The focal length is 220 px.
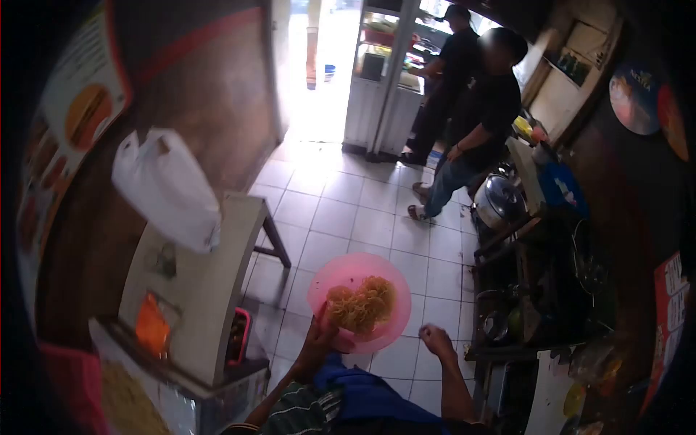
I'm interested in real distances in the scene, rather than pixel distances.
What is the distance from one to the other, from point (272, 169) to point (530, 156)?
2145mm

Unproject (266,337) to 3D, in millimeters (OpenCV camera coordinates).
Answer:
(-555, 685, 1169)

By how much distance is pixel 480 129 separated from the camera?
89.4 centimetres

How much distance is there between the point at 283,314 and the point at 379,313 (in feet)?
3.320

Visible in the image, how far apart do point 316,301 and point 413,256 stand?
120.5 cm

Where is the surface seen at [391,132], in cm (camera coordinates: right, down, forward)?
(28.3, -76.5, 169.4)

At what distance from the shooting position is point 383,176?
6.081ft

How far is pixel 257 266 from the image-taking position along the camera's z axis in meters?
1.370

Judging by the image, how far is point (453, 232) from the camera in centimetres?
167.7

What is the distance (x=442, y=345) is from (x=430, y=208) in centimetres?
122.8

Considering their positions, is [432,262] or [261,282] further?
[432,262]

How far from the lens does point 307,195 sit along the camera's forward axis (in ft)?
5.562

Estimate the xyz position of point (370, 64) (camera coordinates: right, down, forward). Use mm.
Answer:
(94, -1110, 1240)

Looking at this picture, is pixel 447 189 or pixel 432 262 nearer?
pixel 447 189

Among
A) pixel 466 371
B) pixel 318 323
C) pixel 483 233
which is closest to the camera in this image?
pixel 318 323

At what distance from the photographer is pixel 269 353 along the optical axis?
3.692 ft

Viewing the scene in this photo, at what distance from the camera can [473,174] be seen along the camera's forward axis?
147.0 cm

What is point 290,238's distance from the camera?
148.7cm

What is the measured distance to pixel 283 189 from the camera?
5.597 feet

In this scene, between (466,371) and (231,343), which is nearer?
(231,343)

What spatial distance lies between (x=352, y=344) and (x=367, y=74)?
5.243 ft

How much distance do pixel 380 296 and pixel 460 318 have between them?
3.975 ft

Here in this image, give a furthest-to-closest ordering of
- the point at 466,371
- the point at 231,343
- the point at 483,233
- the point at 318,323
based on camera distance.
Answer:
the point at 483,233, the point at 466,371, the point at 231,343, the point at 318,323
